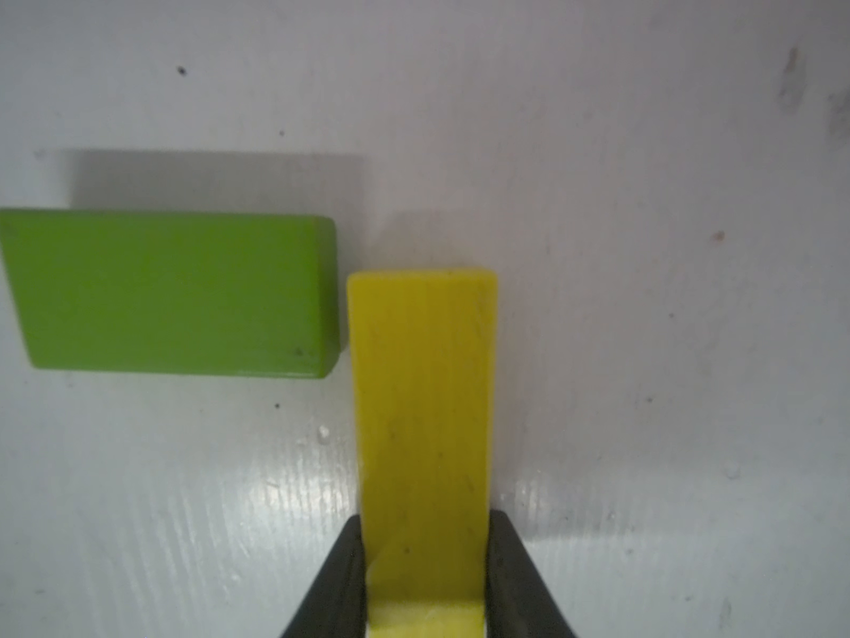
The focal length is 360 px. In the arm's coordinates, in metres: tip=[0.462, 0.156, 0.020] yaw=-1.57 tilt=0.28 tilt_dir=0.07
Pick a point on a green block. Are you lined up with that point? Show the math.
Green block: pixel (167, 292)
Spot straight below the gripper: (410, 533)
Error right in the picture ≈ -0.048 m
Error up in the picture ≈ 0.060 m
Picture right, in the arm's axes = (cos(yaw), sin(yaw)) = (cos(-1.57), sin(-1.57)) = (0.001, -1.000)
Picture up, in the arm's axes = (-sin(yaw), cos(yaw)) = (1.000, 0.001)
Move = error right * picture right + error up * picture up = -0.048 * (0.001, -1.000) + 0.060 * (1.000, 0.001) = (0.060, 0.048) m
Target = tip + move = (0.462, 0.156) + (0.060, 0.048) = (0.522, 0.204) m
Length of the move = sqrt(0.060^2 + 0.048^2) = 0.077 m
Lined up (within 0.02 m)? 0.077 >= 0.02, so no
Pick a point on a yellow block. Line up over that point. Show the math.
Yellow block: pixel (421, 413)
Spot straight below the gripper: (410, 533)
Error right in the picture ≈ 0.002 m
Error up in the picture ≈ 0.037 m
Picture right, in the arm's axes = (cos(yaw), sin(yaw)) = (cos(-1.57), sin(-1.57)) = (0.001, -1.000)
Picture up, in the arm's axes = (-sin(yaw), cos(yaw)) = (1.000, 0.001)
Move = error right * picture right + error up * picture up = 0.002 * (0.001, -1.000) + 0.037 * (1.000, 0.001) = (0.037, -0.002) m
Target = tip + move = (0.462, 0.156) + (0.037, -0.002) = (0.499, 0.154) m
Length of the move = sqrt(0.037^2 + (-0.002)^2) = 0.037 m
Lined up already (within 0.02 m)? 0.037 >= 0.02, so no
